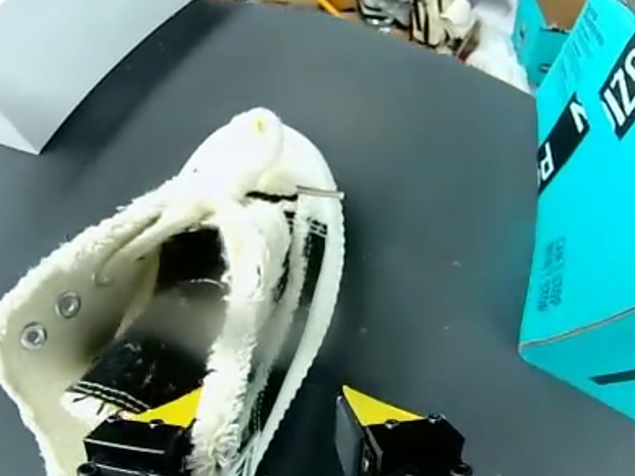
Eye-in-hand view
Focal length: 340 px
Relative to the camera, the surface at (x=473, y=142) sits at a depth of 25.0 cm.
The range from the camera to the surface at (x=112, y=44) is 26.3 cm.
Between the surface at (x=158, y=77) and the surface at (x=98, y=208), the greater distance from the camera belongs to the surface at (x=158, y=77).
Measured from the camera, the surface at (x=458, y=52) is 127.8 cm away.
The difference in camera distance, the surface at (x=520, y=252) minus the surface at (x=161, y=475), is 14.9 cm.
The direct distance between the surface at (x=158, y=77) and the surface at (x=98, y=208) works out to 14.4 cm.
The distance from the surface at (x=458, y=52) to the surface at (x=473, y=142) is 137.5 cm.
